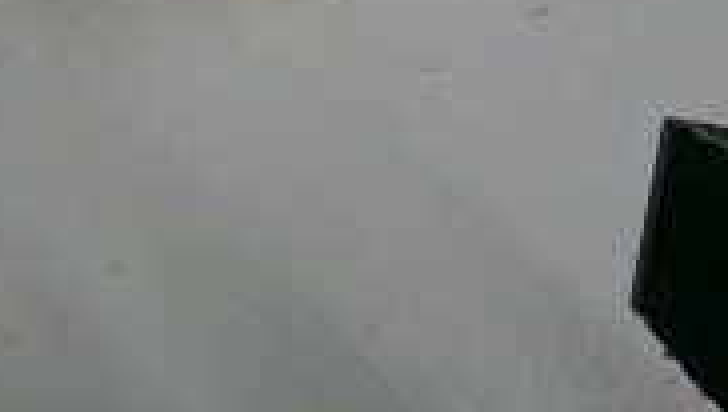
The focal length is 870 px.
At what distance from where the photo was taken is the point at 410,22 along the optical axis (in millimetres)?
197

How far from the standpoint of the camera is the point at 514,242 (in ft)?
0.546

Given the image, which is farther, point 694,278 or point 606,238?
point 606,238

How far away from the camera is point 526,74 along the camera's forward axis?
0.192 metres

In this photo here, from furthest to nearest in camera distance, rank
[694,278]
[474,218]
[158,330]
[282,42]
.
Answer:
[282,42] → [474,218] → [158,330] → [694,278]

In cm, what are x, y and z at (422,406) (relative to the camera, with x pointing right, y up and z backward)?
(0.8, -3.1, -14.6)

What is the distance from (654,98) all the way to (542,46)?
24 mm

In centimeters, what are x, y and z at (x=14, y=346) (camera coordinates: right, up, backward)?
(-5.8, -2.4, -14.0)

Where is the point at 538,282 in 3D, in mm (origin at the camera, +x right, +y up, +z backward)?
(29, -13, -162)

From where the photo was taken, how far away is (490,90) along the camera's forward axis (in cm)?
18.8

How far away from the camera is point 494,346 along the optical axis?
154mm

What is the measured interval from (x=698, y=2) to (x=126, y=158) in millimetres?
134

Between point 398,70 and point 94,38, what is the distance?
6.6 cm

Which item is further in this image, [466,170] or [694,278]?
[466,170]

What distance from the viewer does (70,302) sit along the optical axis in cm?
14.6

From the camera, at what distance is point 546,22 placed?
0.202m

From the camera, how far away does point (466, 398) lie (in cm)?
14.7

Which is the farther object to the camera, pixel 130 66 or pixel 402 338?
pixel 130 66

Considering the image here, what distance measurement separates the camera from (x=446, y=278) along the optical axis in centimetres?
16.0

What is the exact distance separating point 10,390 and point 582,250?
102 mm

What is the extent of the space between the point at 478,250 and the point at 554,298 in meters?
0.015

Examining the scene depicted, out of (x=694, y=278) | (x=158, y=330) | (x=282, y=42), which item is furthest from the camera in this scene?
(x=282, y=42)

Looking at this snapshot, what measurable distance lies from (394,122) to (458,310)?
42 mm
